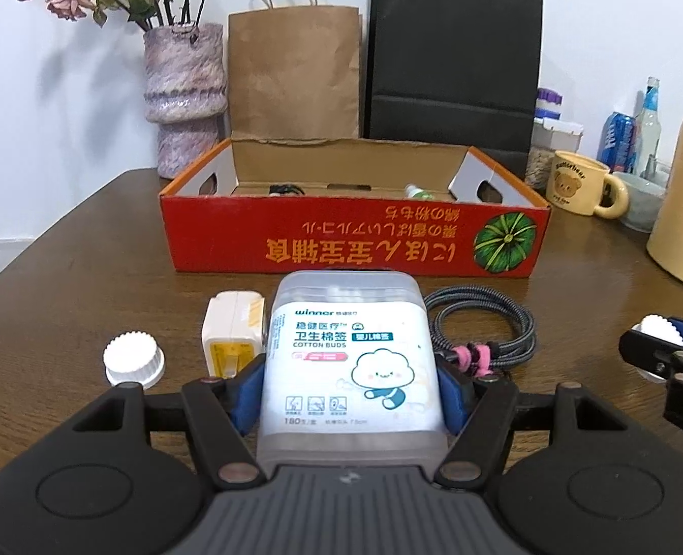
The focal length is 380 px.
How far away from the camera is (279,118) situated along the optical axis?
21.18 inches

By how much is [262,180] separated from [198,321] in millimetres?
290

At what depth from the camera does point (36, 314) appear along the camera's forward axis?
0.815 ft

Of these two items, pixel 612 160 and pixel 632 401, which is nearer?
pixel 632 401

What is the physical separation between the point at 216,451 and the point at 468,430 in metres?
0.053

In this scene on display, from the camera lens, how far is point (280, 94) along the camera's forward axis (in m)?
0.520

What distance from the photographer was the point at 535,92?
468 millimetres

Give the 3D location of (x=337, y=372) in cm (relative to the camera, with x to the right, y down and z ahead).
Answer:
(-0.1, 3.1, 12.1)

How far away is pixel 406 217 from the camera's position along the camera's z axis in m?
0.287

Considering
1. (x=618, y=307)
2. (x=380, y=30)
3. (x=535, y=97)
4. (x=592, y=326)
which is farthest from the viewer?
(x=535, y=97)

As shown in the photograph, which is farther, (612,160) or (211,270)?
(612,160)

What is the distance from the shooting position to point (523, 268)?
12.42 inches

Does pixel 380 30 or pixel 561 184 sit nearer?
pixel 380 30

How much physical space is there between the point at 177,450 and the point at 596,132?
2.769 ft

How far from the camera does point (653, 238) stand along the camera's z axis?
0.370 meters

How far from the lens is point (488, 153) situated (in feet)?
1.713

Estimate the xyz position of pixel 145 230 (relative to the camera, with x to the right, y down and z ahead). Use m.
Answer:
(-0.223, -0.052, 0.387)

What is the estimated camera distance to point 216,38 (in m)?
0.455

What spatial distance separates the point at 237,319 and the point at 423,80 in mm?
438

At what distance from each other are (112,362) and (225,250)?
13.6cm

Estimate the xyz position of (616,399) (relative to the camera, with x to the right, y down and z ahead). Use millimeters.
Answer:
(182, 83, 195)

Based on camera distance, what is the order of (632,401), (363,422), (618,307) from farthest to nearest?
1. (618,307)
2. (632,401)
3. (363,422)

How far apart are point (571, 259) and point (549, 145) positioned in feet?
0.874
